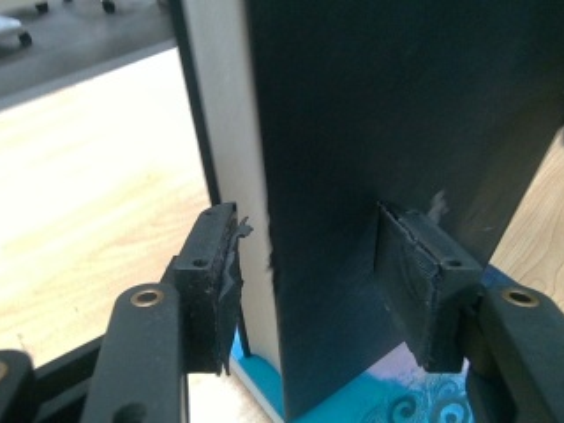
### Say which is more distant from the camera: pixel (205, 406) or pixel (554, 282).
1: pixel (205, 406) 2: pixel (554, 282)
2

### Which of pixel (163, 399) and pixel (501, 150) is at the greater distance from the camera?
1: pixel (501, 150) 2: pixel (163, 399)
1

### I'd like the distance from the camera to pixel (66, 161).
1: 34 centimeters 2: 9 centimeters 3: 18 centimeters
1

